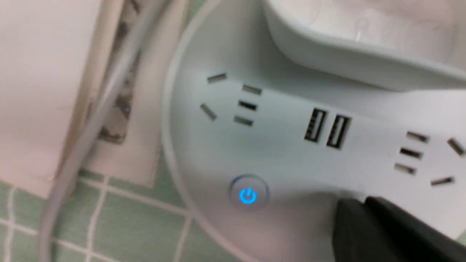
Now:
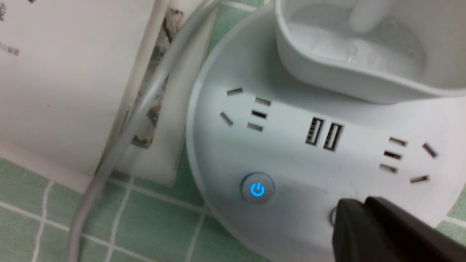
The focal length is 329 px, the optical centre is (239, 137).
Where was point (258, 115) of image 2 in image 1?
[246, 107]
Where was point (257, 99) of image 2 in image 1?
[244, 86]
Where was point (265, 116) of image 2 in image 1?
[255, 108]
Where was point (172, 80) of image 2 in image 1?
[146, 64]
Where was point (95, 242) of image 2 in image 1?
[70, 249]
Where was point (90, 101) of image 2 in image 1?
[43, 93]
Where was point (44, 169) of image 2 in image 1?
[2, 172]
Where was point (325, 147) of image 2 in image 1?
[329, 143]
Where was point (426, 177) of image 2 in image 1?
[451, 179]
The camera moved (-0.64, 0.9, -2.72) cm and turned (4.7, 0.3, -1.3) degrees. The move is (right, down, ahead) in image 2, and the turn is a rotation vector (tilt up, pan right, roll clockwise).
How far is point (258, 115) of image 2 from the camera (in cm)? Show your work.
Same point in image 1: (246, 107)
Lens distortion: small
With the camera's turn undone = (246, 107) rotated by (-4.7, -0.3, 1.3) degrees = (245, 134)
Disparity in y = 134 - 115 = 19 px
Pixels from centre = 134 - 137 = -3 px
Depth = (focal length * move down - pixels from centre * move ahead) / disparity = (329 * 0.9 - (-3) * (-2.72)) / 19 = (296.1 - 8.16) / 19 = 287.94 / 19 = 15.2 cm
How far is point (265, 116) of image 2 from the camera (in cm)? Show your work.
Same point in image 1: (255, 108)
Lens distortion: small
With the camera's turn undone = (255, 108) rotated by (-4.7, -0.3, 1.3) degrees = (254, 135)
Disparity in y = 135 - 116 = 19 px
Pixels from centre = 135 - 137 = -2 px
Depth = (focal length * move down - pixels from centre * move ahead) / disparity = (329 * 0.9 - (-2) * (-2.72)) / 19 = (296.1 - 5.44) / 19 = 290.66 / 19 = 15.3 cm
